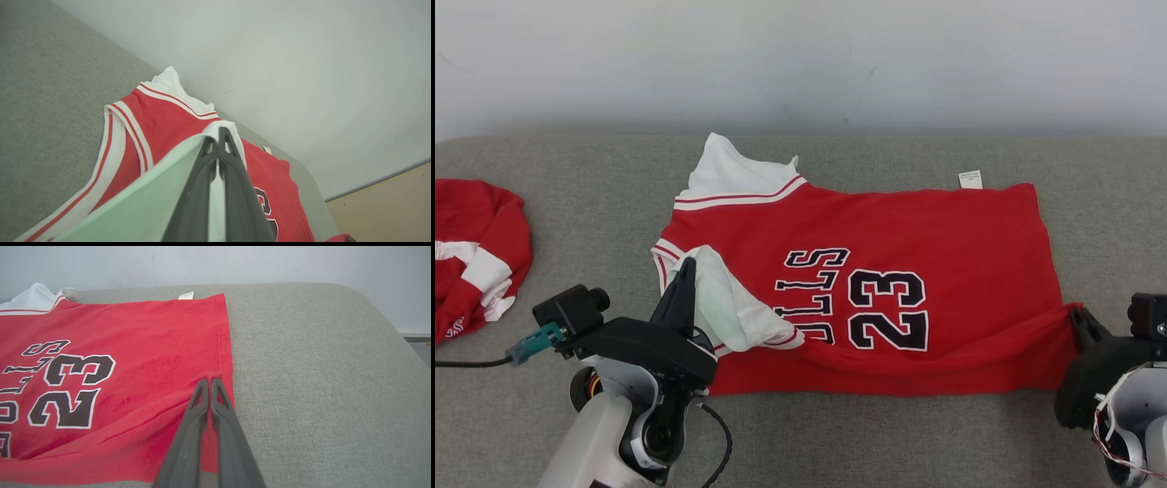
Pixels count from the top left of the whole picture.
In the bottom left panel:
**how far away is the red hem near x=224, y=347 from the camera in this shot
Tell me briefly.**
Around 218 millimetres.

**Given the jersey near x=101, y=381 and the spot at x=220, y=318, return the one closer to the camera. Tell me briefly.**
Should be the jersey near x=101, y=381.

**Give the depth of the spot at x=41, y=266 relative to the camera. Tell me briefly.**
Roughly 409 millimetres.

